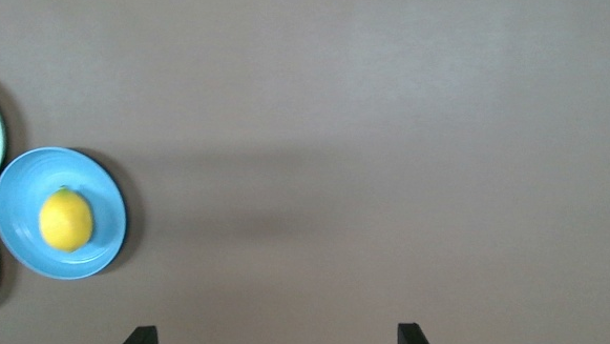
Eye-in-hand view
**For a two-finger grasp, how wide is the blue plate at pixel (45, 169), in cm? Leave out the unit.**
19.5

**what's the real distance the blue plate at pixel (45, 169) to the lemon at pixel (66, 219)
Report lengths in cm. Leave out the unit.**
9.3

